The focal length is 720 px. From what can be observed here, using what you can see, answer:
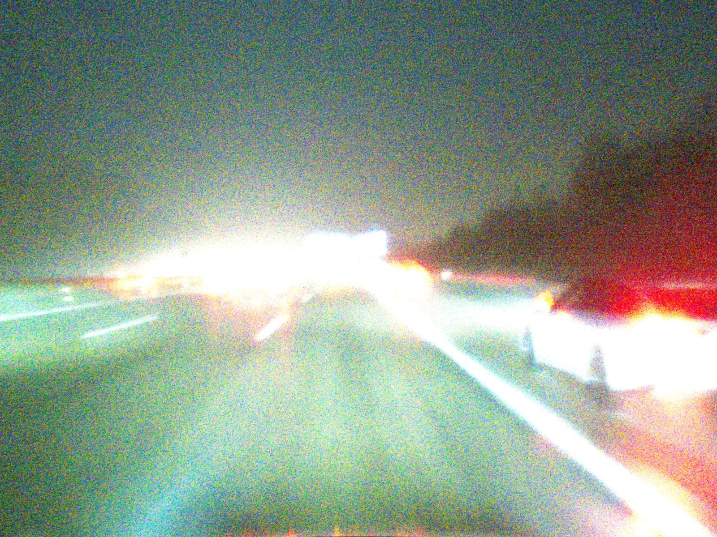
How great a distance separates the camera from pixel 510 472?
548 cm

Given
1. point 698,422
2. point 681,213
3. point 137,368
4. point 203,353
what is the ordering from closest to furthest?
point 698,422 < point 137,368 < point 203,353 < point 681,213

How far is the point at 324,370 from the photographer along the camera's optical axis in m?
10.6

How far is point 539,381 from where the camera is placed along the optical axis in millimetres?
9762

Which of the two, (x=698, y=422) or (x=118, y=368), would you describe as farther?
(x=118, y=368)

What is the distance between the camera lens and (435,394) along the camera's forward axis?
342 inches

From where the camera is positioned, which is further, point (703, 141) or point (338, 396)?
point (703, 141)

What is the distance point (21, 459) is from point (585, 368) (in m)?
6.14

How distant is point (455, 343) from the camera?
14.1 m

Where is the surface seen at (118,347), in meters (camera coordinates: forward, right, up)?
(13.66, -4.52, -1.42)

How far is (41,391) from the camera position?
8.74 meters

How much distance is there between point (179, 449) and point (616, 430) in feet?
13.3

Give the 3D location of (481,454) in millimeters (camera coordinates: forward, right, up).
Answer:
(6002, 1020, -1473)

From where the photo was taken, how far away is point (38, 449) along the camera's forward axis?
19.6 ft

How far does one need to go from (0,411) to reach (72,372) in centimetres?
270

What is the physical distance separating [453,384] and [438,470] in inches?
159

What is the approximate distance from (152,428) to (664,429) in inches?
183

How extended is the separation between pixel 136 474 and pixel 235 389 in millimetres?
3521

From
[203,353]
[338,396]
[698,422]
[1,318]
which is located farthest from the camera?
[1,318]

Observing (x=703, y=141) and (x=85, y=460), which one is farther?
(x=703, y=141)

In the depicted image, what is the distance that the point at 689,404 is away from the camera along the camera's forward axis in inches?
243

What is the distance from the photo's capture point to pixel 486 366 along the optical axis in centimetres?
1117

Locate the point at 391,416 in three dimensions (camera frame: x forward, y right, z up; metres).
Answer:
(7.43, 0.34, -1.45)
